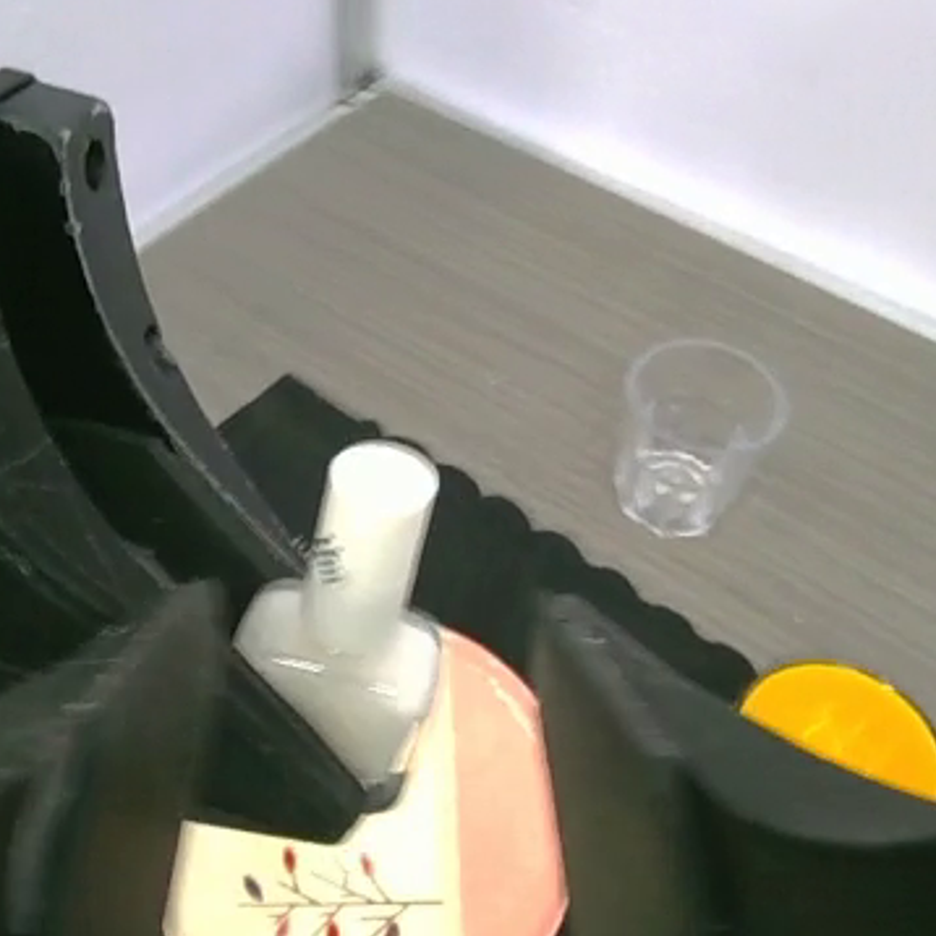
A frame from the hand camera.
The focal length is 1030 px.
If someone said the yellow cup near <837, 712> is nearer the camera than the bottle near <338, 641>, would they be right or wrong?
wrong

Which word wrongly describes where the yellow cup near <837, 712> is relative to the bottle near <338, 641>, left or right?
left

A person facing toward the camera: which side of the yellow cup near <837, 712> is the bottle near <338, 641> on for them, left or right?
right

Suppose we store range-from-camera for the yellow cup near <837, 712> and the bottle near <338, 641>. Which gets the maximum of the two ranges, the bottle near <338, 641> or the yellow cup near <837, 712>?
the yellow cup

